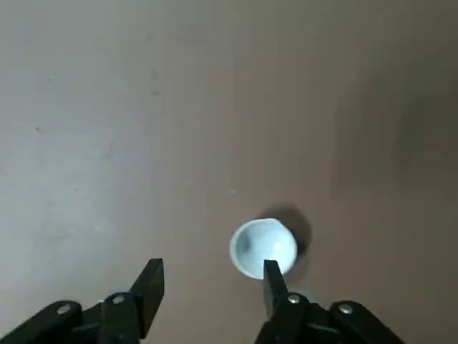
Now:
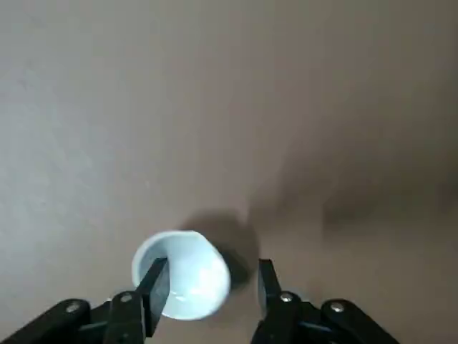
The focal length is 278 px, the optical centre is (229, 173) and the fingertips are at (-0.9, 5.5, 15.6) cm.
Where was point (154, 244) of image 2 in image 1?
[242, 231]
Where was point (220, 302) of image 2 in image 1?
[291, 264]
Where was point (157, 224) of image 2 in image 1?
[240, 218]
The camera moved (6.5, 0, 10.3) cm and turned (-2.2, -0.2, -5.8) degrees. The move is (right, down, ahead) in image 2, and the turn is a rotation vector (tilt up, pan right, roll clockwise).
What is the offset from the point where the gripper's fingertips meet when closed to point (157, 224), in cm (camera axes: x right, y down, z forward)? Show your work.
Match in image 1: (240, 218)
Lens distortion: small
With the camera's turn undone = (240, 218) rotated by (2.2, 0.2, 5.8) degrees = (237, 208)
Disparity in x = 237 - 157 = 80 px
Pixels from centre = 237 - 229 = 8 px
Depth = (focal length * move right - pixels from centre * move ahead) / disparity = (278 * 6.5 - 8 * 10.3) / 80 = (1807 - 82.4) / 80 = 1724.6 / 80 = 21.6 cm
Right of the camera = (x - centre x) * depth / focal length = (157 - 229) * 21.6 / 278 = -5.6 cm
Down from the camera = (y - centre y) * depth / focal length = (224 - 173) * 21.6 / 278 = 4.0 cm
From the fingertips = (right, down, depth) - fingertips = (-5.6, 4.0, 21.6) - (-0.9, 5.5, 15.6) = (-4.7, -1.5, 6.0) cm
Would closing now pinch that exact spot? no
